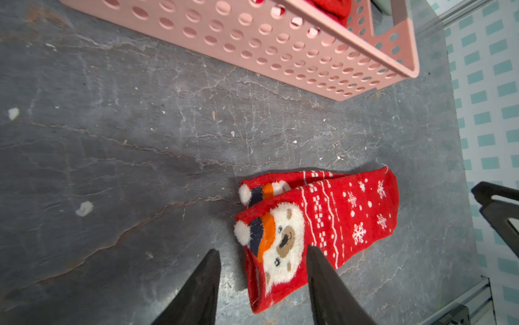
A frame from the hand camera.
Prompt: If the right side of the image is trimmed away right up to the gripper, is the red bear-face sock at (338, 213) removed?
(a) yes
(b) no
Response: (a)

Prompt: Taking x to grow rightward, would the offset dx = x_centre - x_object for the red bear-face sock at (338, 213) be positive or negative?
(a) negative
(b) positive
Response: (a)

